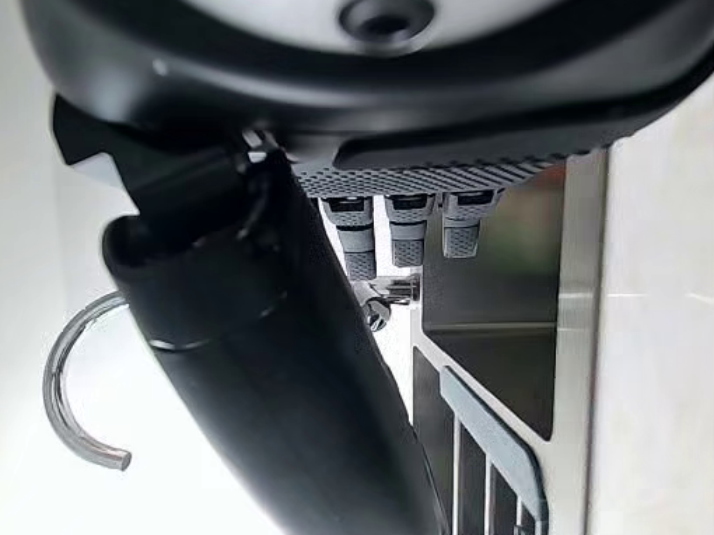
Query: depth from camera for the point at (409, 506)
I need it in m. Round it. Reply in plain English.
Result: Close to 0.09 metres.
Query: What is the depth value of the point at (490, 136) (m)? Round it. Reply in plain English.
Result: Around 0.06 metres.
Query: Quick one: depth of the point at (398, 447) (m)? Round it. Reply in plain English.
Result: It's roughly 0.09 metres from the lens.
Query: how far away is the point at (220, 446) from the camera in this shot
I need it in m. Round it. Reply in plain English.
Result: Maybe 0.08 metres.
Query: Find the real distance, not the image one, between the point at (490, 136) and the point at (409, 506). I need it in m. Round it. Reply in plain English.
Result: Best guess: 0.07 metres.
